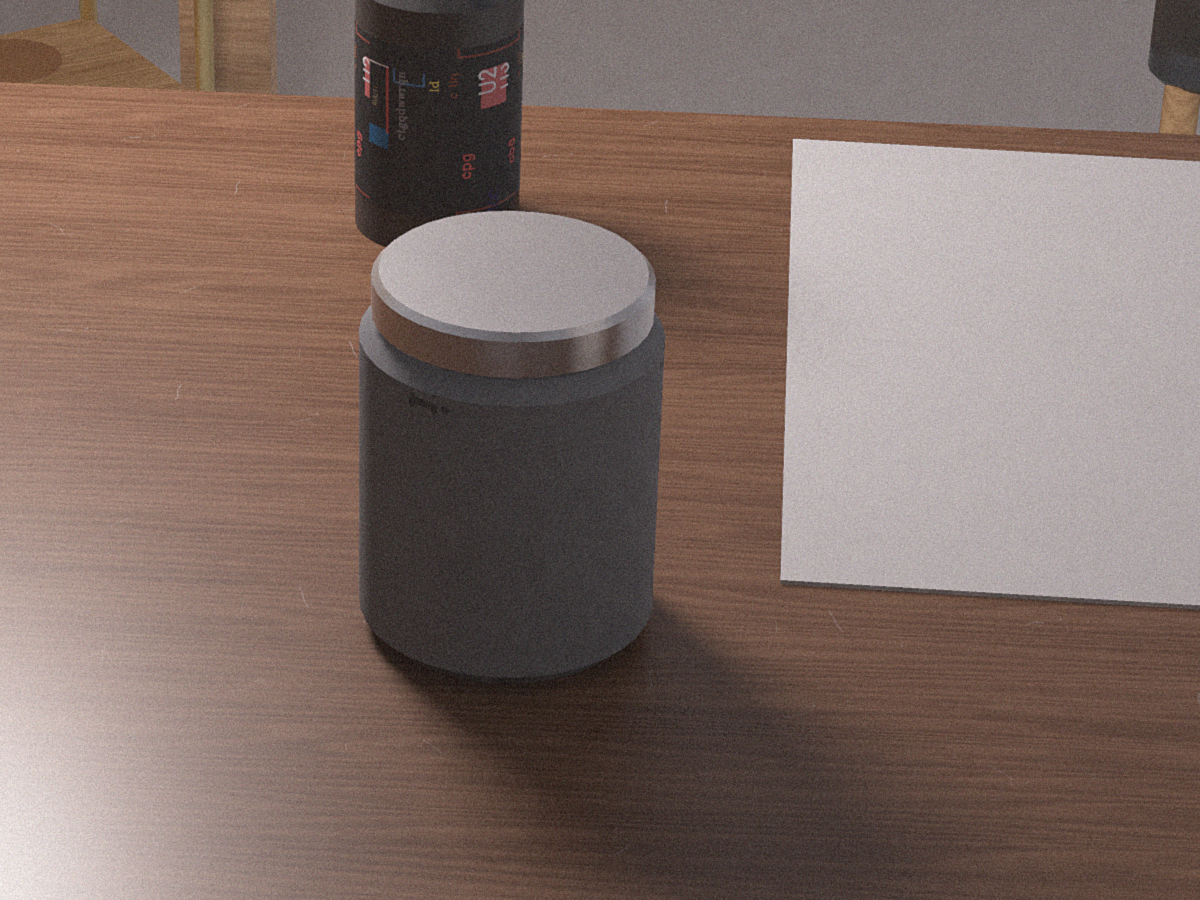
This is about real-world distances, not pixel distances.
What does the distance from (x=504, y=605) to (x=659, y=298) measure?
26.0 cm

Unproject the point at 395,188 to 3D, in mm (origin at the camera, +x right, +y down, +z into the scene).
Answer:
(-73, -93, 1229)

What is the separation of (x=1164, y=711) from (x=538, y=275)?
220mm

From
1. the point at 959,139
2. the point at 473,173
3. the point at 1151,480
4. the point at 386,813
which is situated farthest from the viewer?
the point at 959,139

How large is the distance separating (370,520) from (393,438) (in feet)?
0.117

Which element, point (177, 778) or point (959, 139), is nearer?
point (177, 778)

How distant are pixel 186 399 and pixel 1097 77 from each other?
9.113ft

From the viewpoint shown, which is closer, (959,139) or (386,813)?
(386,813)

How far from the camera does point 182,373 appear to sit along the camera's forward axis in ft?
3.790

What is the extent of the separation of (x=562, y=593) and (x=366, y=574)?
6.3cm

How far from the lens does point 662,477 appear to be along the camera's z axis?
3.627 feet

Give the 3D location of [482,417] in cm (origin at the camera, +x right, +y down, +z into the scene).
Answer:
(-3.2, -0.9, 94.9)

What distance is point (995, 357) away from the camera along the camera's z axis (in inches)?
46.52

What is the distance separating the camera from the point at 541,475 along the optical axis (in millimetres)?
959

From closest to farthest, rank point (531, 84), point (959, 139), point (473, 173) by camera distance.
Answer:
point (473, 173) < point (959, 139) < point (531, 84)

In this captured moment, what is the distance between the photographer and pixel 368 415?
97.8 centimetres

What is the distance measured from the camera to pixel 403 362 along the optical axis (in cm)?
95.9

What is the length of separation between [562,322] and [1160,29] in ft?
6.085

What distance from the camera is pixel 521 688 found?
3.270ft

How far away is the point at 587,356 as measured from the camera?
0.950 metres

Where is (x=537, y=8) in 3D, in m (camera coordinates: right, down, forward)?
(-0.071, -0.500, 3.921)

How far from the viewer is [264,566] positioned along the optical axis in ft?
3.445

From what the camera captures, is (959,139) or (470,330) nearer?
(470,330)
